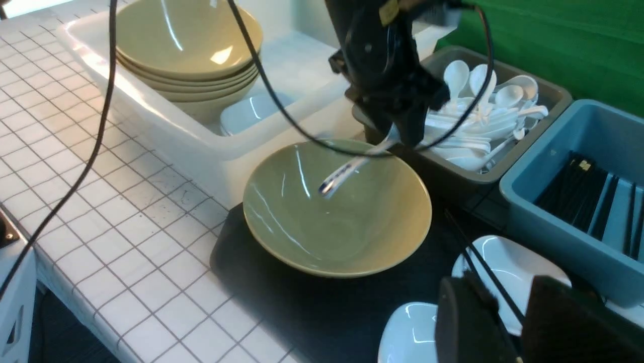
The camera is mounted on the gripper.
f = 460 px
So how far away from us is point (139,43) in this picture? [mm] Leave out the unit.
Answer:
705
Tell me if point (352,31) is nearer to the camera than 500 mm. Answer yes or no.
Answer:
yes
What's the 3D distance point (139,43) to point (171,18)? [mm] Leave out the unit.
Answer:
77
Measure how far point (320,173) and point (352,31) are from each other. [mm] Leave out the unit.
Answer:
260
I'd like the distance from the camera to point (251,162). [mm] Leave out the unit.
Answer:
559
Please estimate how far point (140,177) lies from point (251,162). [mm] Leave out the unit.
Answer:
212
Need the closer of point (171,18) and point (320,173) to the camera.
Answer:
point (320,173)
